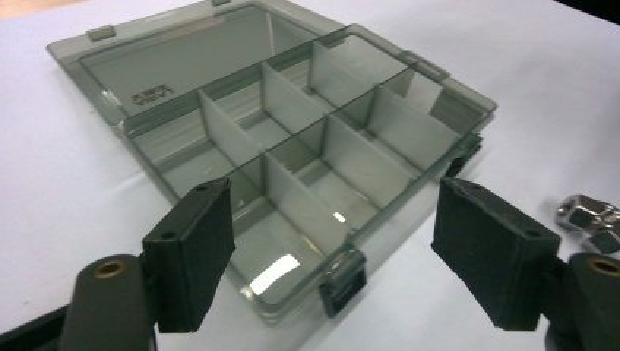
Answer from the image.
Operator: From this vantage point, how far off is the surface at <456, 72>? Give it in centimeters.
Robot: Roughly 31.3 centimeters.
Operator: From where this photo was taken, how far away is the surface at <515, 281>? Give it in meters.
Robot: Roughly 0.069 meters.
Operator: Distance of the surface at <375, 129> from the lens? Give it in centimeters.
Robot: Roughly 23.6 centimeters.
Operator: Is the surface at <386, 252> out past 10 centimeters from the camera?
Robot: Yes.
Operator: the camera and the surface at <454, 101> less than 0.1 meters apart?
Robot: No.
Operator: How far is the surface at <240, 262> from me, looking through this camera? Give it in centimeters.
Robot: Roughly 17.1 centimeters.
